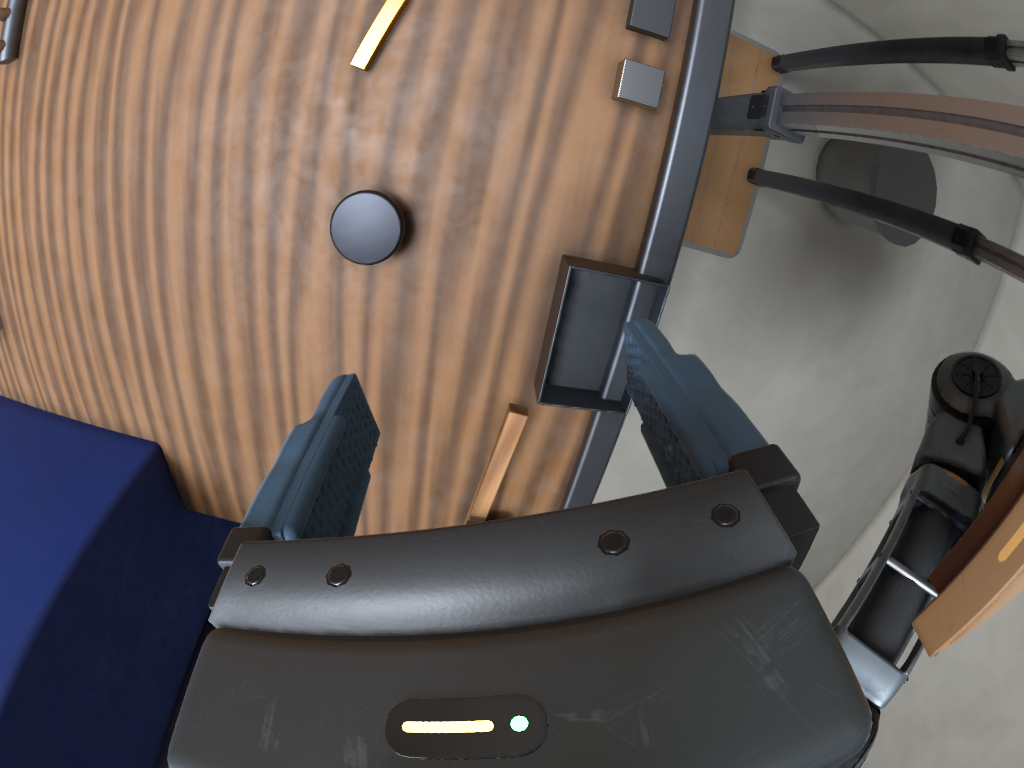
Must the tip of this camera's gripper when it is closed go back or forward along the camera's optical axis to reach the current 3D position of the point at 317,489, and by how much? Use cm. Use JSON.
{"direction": "back", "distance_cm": 5.2}

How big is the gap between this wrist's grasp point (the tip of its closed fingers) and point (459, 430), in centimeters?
50.4

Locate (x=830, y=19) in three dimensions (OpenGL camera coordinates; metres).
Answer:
(1.210, 1.384, -0.899)

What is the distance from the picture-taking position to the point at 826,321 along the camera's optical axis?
5.131 ft

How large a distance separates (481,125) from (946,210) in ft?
7.936

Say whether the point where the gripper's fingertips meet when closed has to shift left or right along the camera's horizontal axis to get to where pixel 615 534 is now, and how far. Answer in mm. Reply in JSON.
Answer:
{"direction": "right", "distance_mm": 22}

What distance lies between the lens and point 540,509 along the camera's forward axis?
0.743 metres

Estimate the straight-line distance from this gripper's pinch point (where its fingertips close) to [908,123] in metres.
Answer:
0.364

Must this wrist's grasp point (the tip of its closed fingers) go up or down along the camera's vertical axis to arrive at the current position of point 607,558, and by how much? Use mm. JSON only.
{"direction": "down", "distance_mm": 26}

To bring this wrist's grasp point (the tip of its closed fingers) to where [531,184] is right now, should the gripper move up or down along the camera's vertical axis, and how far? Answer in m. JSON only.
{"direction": "up", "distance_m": 0.233}

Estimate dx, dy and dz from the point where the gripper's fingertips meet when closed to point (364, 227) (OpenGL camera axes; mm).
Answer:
(-162, 178, -301)

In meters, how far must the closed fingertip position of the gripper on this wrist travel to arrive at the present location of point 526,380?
0.455

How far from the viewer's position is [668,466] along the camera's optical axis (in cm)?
11.3

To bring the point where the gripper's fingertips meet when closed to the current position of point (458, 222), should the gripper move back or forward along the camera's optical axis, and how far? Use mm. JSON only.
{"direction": "forward", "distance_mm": 339}

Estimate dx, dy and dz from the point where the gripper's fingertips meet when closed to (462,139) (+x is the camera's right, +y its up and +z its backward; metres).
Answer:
(-0.050, 0.279, -0.287)

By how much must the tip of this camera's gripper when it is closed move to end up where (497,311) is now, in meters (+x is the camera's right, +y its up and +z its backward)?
(-0.012, 0.092, -0.400)

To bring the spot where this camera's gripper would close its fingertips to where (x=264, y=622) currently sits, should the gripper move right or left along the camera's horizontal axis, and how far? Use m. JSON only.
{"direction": "left", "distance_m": 0.032}

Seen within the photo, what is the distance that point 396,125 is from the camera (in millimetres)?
427

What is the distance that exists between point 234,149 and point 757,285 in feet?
5.550

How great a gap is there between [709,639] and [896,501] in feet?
11.994
